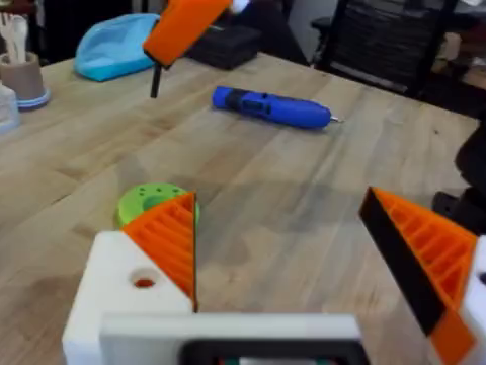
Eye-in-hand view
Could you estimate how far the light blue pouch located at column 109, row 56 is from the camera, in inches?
27.1
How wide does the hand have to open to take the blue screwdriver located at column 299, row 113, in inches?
1.6
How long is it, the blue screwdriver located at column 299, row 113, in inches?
9.2
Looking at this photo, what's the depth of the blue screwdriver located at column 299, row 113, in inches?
24.1
